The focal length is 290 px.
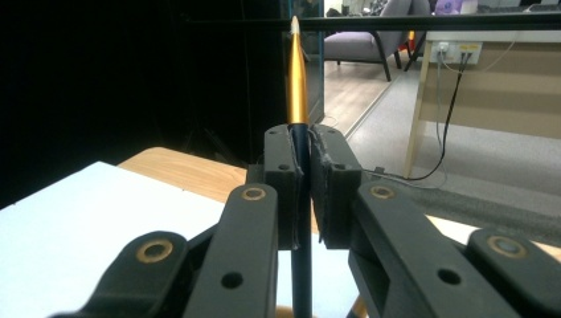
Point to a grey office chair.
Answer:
[371,33]

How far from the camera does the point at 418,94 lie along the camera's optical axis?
4.275ft

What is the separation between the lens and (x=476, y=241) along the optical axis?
5.9 cm

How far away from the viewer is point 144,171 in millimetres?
480

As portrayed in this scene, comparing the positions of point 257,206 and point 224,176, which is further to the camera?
point 224,176

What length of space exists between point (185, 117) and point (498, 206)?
60.27 inches

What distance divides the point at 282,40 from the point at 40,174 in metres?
1.095

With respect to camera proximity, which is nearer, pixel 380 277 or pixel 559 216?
pixel 380 277

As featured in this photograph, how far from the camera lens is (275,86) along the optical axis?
141.7 cm

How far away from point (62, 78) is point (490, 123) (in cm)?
164.8

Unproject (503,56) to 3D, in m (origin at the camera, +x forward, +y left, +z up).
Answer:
(1.071, -0.839, 0.384)

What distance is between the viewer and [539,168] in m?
1.523

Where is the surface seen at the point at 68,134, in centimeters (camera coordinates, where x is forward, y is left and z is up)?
(101.4, 75.3, 8.6)

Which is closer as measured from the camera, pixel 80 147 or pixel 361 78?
pixel 80 147

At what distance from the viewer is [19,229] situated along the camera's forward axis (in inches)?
13.58

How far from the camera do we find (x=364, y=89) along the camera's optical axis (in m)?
2.832

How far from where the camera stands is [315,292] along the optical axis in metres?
0.248

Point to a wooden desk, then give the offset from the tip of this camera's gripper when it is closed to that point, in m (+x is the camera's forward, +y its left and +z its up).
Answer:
[490, 85], offset (1.024, -0.828, 0.298)

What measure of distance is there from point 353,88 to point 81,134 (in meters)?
2.459
